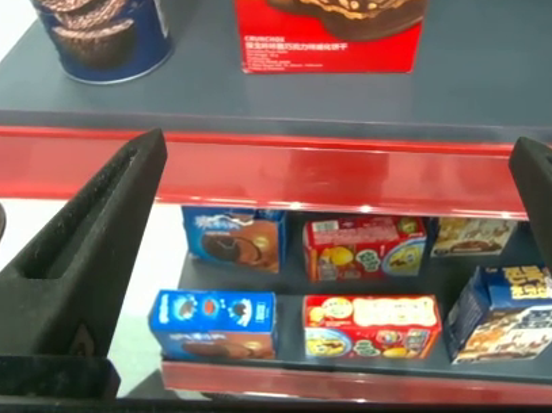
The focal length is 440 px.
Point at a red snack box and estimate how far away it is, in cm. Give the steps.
Pixel: (358, 325)
Opposite edges: (305, 327), (440, 327)
Apparent size = 440 − 305 = 135 px
Actual size ≈ 14.5 cm
Distance = focal length × actual size / apparent size = 440 × 14.5 / 135 = 47.3 cm
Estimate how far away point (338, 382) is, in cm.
51.5
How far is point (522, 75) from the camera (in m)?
0.248
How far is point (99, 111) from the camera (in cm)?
23.3
